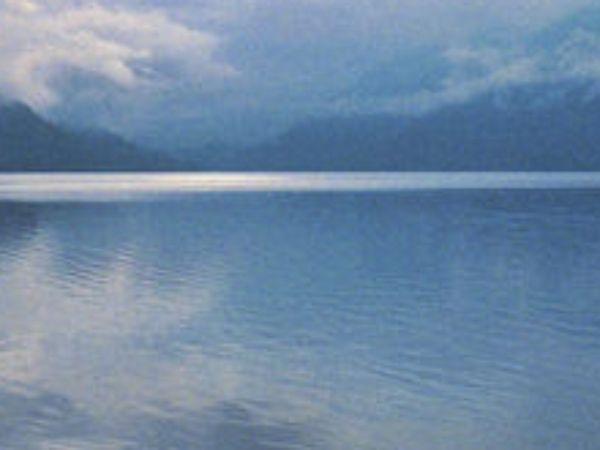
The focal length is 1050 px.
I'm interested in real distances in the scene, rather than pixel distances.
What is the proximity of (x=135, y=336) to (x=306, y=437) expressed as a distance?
14.8m

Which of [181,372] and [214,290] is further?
[214,290]

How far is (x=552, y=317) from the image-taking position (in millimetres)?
50219

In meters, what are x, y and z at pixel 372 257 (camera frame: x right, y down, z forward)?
(4.73, 2.28, 77.45)

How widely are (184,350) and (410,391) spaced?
342 inches

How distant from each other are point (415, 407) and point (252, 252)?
48.3 metres

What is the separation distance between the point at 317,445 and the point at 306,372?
29.8 feet

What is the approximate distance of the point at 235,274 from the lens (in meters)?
63.7

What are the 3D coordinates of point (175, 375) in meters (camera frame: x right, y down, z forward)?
(-3.91, 4.76, 33.58)

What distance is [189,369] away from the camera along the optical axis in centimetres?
3456

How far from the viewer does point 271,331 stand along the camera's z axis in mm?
43494

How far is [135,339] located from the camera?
130 ft

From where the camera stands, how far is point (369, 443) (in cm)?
2677

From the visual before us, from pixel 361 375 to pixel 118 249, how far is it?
44.2m

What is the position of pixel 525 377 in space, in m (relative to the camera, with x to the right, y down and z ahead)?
(6.80, 4.79, 36.08)

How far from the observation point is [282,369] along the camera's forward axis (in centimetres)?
3566

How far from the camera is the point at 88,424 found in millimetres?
26918

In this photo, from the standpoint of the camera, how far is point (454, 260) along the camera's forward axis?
249 ft

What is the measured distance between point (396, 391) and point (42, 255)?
43.1 meters
